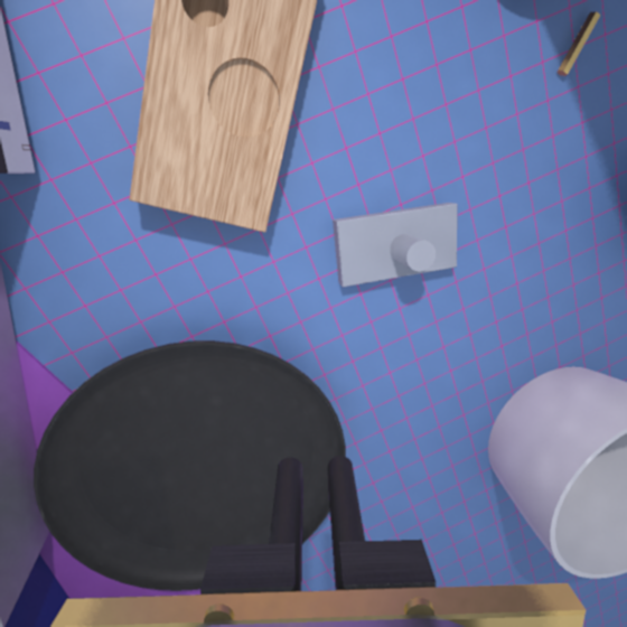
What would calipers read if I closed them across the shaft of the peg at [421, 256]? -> 1.6 centimeters
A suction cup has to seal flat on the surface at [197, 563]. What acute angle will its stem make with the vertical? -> 28 deg
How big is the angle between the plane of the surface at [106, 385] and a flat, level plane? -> 26 deg
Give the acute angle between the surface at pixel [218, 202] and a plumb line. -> 90 deg
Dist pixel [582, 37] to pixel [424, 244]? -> 14.4 centimeters
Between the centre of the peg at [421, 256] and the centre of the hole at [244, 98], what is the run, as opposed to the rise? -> 11.2 centimeters
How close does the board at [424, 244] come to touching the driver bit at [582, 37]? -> 9.0 centimeters
